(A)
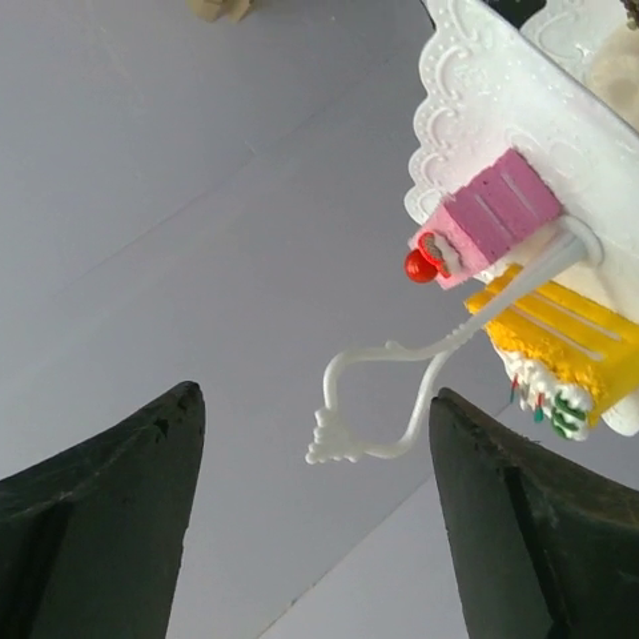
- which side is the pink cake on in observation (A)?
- right
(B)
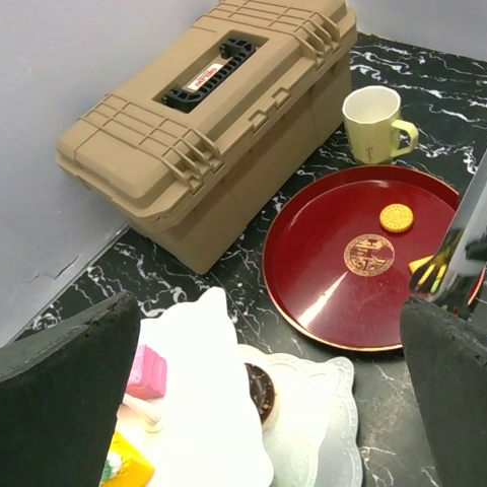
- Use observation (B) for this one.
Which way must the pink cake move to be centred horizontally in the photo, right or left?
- right
